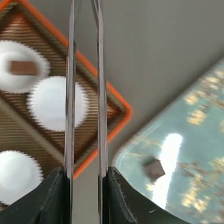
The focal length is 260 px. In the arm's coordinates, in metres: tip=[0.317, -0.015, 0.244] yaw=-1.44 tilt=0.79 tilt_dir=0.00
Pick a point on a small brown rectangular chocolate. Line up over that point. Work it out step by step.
Small brown rectangular chocolate: at (24, 67)
Spot straight below the gripper: (67, 140)
Error right in the image ≈ -0.055 m
Error up in the image ≈ 0.097 m
Image right, in the arm's axes = (cos(yaw), sin(yaw)) = (cos(-1.44), sin(-1.44)) = (0.130, -0.991)
Image up, in the arm's axes = (-sin(yaw), cos(yaw)) = (0.991, 0.130)
Move = error right × image right + error up × image up = -0.055 × (0.130, -0.991) + 0.097 × (0.991, 0.130) = (0.089, 0.067) m
Goal = tip + move = (0.317, -0.015) + (0.089, 0.067) = (0.406, 0.052) m
Distance to move = √(0.089² + 0.067²) = 0.111 m
Lined up before the move (within 0.02 m)? 0.111 ≥ 0.02, so no
